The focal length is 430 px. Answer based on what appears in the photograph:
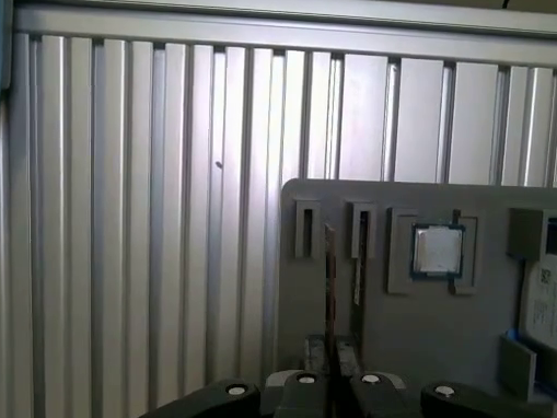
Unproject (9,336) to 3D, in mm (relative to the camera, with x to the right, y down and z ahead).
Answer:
(-187, 89, 302)

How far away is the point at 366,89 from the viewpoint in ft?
0.97

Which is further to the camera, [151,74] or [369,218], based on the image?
[151,74]

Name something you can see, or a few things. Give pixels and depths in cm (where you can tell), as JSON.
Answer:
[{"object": "processor chip", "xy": [438, 250], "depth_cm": 28.3}, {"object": "ram", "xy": [329, 280]}]

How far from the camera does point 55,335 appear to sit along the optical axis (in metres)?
0.30

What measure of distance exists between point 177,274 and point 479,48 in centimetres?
26.0

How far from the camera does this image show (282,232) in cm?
29.3

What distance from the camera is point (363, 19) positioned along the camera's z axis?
294 mm

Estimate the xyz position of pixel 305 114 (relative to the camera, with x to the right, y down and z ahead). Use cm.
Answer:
(1.9, -6.4, 29.7)

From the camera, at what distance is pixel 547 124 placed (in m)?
0.30

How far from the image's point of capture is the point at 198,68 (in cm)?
29.6

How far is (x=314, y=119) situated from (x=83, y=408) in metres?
0.26

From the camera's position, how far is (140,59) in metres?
0.29

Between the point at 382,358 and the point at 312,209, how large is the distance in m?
0.12

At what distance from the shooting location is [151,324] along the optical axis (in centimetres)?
30.1

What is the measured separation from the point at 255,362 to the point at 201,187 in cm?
12.9

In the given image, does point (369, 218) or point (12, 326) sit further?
point (12, 326)
